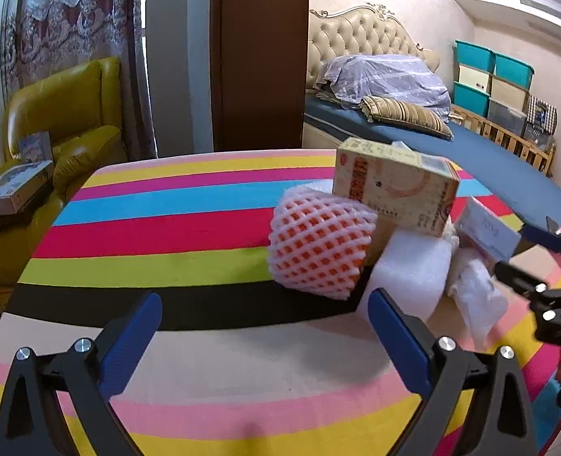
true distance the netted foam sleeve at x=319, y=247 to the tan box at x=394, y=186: 7.5 centimetres
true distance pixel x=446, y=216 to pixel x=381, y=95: 167.9 centimetres
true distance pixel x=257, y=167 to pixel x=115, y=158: 89.3 centimetres
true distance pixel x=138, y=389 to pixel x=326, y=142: 164.2 centimetres
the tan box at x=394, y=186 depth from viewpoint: 17.3 centimetres
